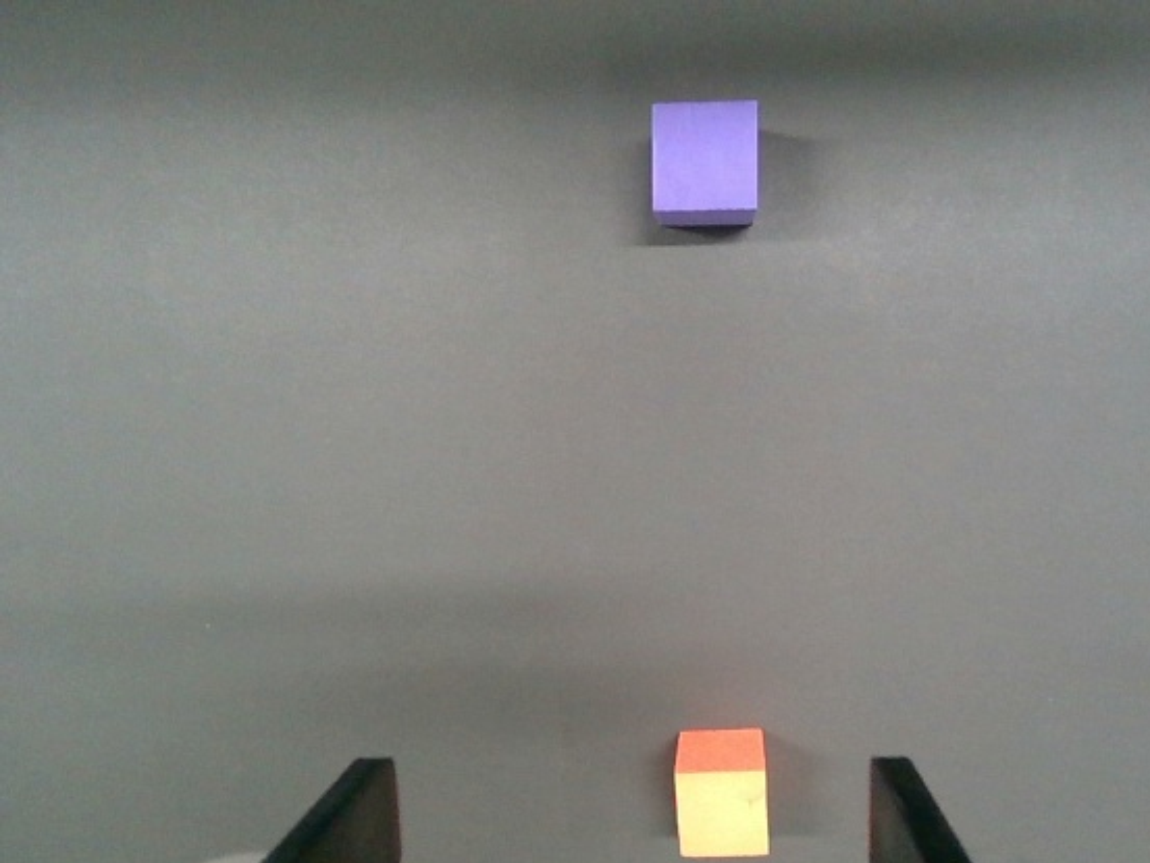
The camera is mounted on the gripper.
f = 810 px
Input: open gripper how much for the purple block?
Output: 2.4 in.
